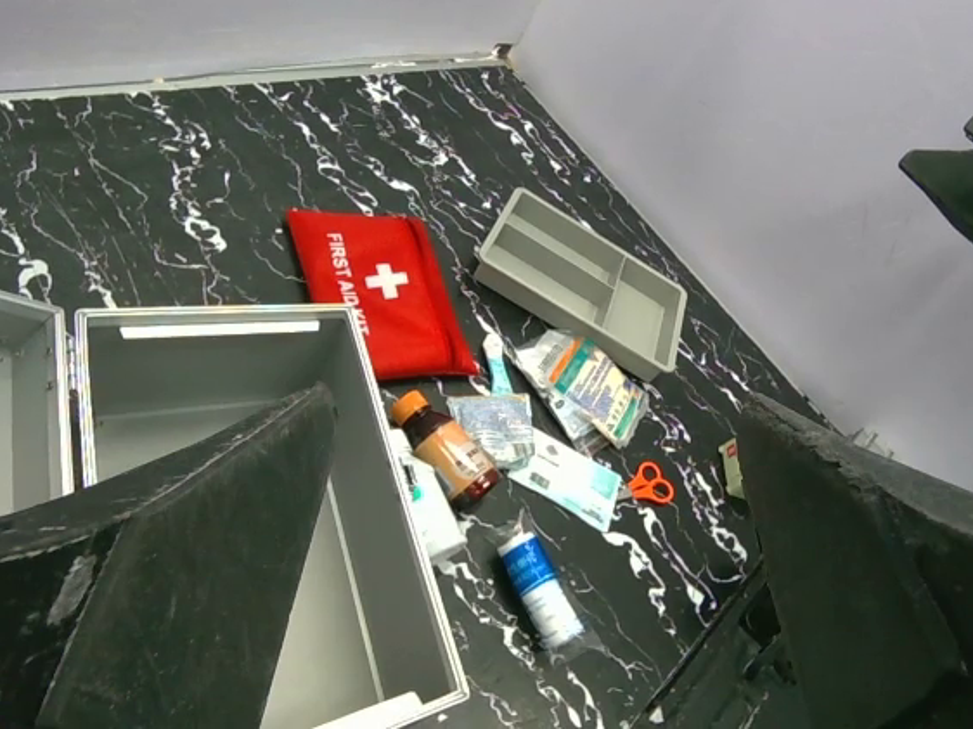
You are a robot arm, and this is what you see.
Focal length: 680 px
Compared with the shallow grey divided tray @ 542,260, the red fabric first-aid pouch sits to the left in the photo.
Vertical direction in the photo, the red fabric first-aid pouch to the orange-capped brown bottle: down.
Along the image's vertical axis, the orange-capped brown bottle is displaced from the shallow grey divided tray @ 542,260 in this direction: down.
